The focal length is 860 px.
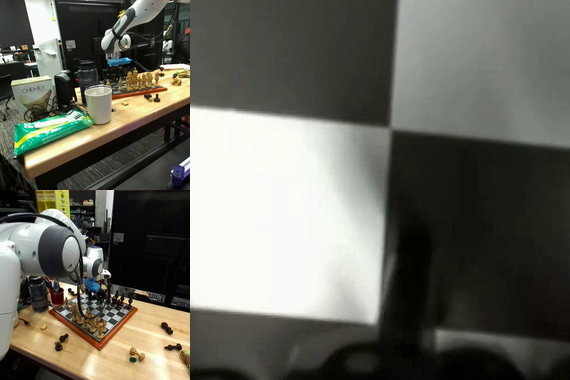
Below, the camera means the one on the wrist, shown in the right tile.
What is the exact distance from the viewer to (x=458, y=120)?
0.146 meters

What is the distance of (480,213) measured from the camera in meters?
0.153

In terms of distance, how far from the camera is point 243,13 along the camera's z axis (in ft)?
0.470

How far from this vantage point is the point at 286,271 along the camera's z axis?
0.532ft

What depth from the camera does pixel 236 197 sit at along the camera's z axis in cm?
15.7

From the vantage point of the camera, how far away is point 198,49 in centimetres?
14.7

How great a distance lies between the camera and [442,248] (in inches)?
6.16

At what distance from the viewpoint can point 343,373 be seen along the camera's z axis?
0.373 feet

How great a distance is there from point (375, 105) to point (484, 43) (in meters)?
0.021

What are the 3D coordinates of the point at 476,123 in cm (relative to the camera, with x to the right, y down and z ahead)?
(1.7, -1.1, 14.6)

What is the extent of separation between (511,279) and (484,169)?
0.074 feet

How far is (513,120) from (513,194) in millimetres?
14

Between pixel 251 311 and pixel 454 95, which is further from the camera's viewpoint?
pixel 251 311

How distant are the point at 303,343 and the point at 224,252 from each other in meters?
0.024

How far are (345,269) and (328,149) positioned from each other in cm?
2.4

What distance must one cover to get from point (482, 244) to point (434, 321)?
0.062 feet

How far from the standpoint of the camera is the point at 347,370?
11.5 cm

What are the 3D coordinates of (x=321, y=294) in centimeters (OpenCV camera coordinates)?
(-1.1, 1.9, 16.3)

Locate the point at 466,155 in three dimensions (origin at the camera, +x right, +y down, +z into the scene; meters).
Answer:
(0.015, -0.006, 0.148)
